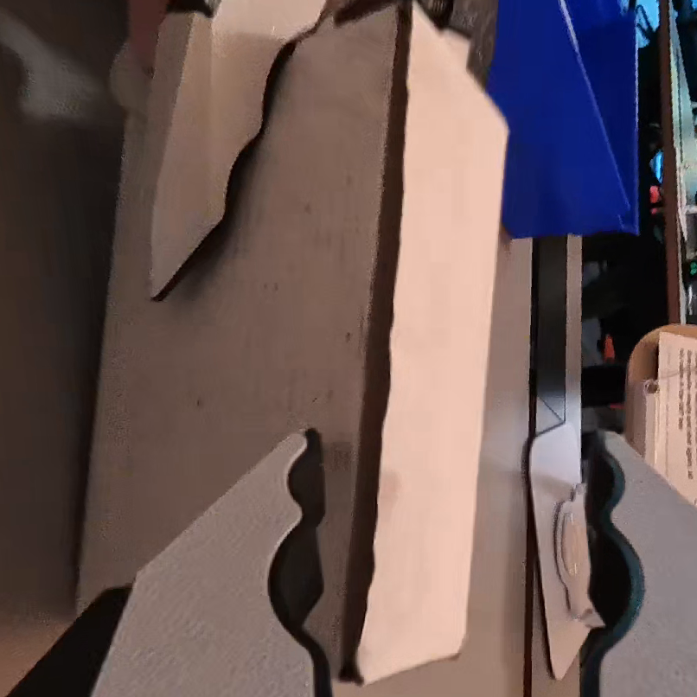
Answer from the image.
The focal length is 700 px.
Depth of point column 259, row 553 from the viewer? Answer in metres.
~0.096 m
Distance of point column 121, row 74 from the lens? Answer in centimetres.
~22.4 cm
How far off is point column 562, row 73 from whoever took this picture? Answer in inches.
~17.0 in
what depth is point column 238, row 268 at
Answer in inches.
~7.5 in
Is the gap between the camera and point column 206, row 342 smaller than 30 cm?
yes
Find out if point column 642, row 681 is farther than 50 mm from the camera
yes
